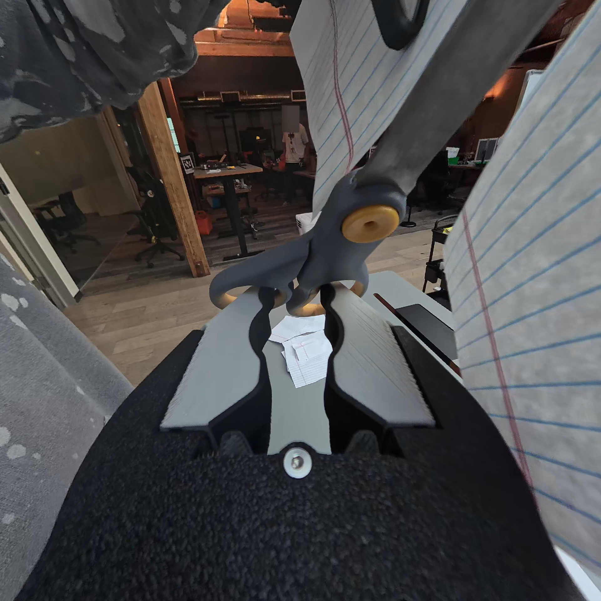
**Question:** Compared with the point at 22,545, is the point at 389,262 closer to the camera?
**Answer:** No

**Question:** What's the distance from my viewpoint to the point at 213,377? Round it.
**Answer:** The point at 213,377 is at a depth of 0.07 m.

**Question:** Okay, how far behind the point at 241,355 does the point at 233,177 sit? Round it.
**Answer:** The difference in camera distance, the point at 233,177 minus the point at 241,355, is 2.83 m.

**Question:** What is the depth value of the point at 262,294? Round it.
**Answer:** The camera is separated from the point at 262,294 by 0.11 m.

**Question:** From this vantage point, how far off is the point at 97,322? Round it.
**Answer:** Looking through the camera, the point at 97,322 is about 2.27 m away.

